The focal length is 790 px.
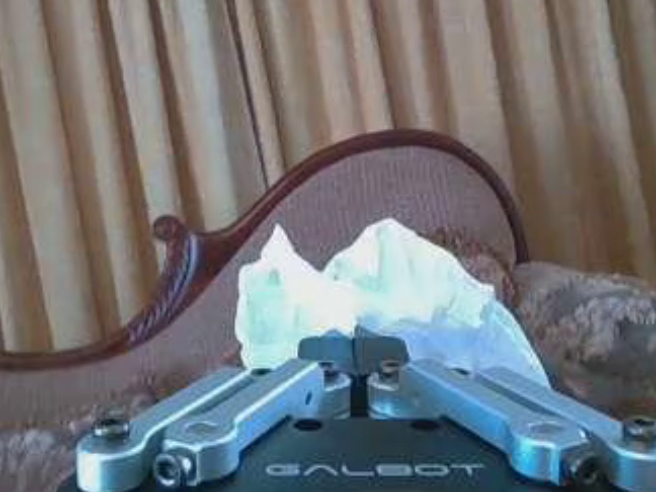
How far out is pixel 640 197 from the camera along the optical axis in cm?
240.2

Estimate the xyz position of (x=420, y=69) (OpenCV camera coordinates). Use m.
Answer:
(0.282, -0.541, 2.391)

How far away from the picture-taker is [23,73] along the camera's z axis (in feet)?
7.375

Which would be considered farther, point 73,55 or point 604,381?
point 73,55

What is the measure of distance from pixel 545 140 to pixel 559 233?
0.953 ft

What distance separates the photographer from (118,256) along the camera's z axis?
2.339 metres

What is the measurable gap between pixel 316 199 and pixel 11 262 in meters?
1.046

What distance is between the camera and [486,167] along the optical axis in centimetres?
186.4

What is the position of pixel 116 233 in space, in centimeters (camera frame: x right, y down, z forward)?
(-62.4, -3.9, 233.0)

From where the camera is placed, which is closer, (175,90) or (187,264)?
(187,264)

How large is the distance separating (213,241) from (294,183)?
232mm

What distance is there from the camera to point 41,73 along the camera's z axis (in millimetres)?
2251

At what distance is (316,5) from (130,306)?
1063 millimetres

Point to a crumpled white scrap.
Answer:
(369, 286)

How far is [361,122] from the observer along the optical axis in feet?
7.783

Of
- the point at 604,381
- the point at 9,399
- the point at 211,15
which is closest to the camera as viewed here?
the point at 604,381

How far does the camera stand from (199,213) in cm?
230.4

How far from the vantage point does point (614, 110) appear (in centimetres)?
239.6
